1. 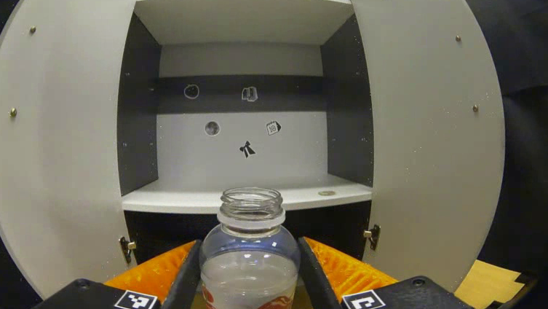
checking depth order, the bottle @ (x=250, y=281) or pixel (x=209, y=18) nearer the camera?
the bottle @ (x=250, y=281)
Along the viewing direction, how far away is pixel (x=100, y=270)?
21.6 cm
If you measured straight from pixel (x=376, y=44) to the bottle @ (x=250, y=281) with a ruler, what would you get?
43.1 cm
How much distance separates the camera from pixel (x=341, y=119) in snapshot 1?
54.7 cm
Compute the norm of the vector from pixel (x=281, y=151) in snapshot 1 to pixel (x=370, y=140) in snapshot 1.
26.4 cm
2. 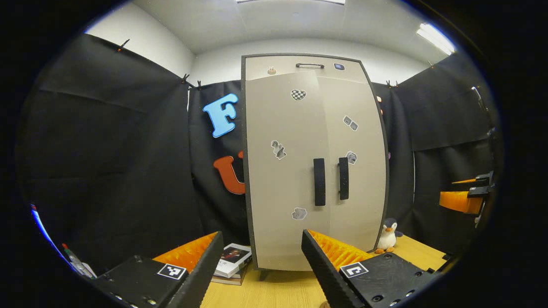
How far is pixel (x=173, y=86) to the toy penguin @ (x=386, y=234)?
154.5 cm
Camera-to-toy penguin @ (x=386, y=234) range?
54.3 cm
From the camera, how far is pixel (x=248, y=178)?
47.2 cm
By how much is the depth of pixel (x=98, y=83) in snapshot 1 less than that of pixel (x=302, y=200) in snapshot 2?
17.8 cm
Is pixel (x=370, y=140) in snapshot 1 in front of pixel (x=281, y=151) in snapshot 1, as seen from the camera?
yep
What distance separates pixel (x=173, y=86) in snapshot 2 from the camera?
80.4 cm
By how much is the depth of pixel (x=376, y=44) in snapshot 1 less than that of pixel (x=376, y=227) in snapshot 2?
10.2 cm
